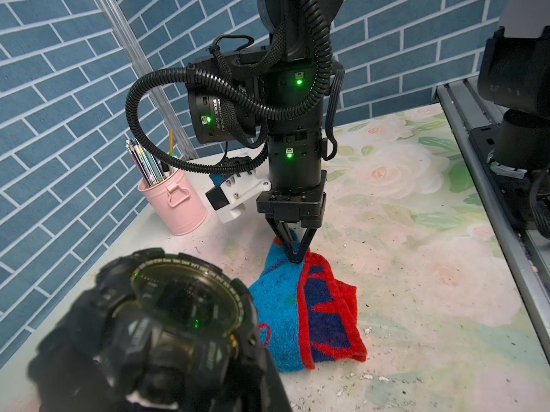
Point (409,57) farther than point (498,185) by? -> 8.8 in.
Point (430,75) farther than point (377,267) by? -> 10.3 in.
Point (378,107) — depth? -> 23.8 in.
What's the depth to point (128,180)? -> 24.7 in.
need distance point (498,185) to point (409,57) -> 13.7 in.
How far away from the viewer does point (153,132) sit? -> 28.2 in.
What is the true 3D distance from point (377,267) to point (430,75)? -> 18.3 in.
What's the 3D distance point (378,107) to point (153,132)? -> 25.4 in.
